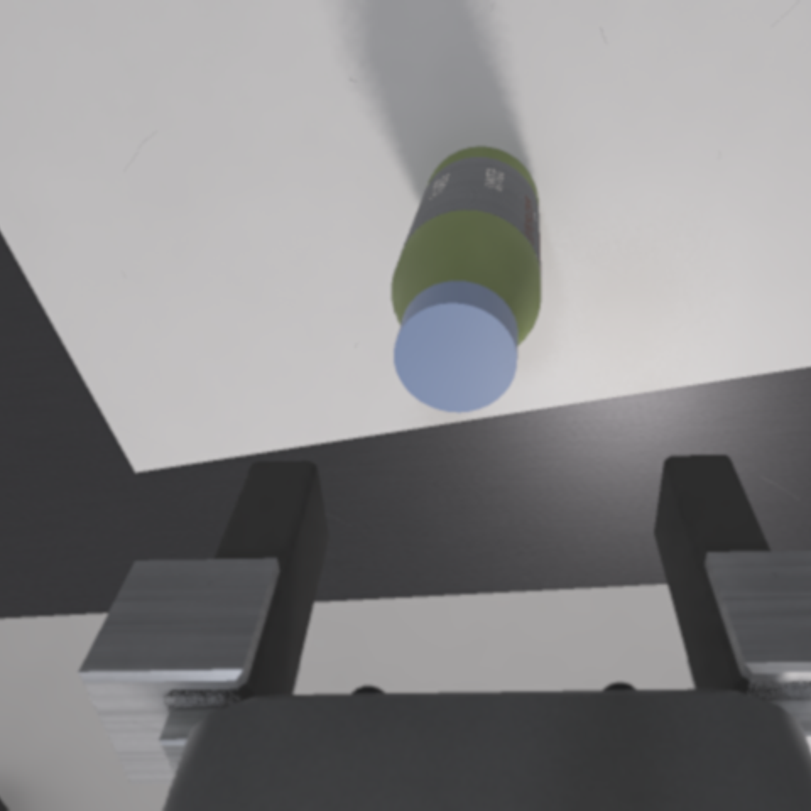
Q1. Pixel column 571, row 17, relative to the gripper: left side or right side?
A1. right

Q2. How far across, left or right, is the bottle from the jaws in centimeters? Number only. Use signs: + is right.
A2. -0.5

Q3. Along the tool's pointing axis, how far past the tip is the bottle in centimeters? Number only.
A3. 5.3

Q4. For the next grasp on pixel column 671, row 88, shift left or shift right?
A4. right

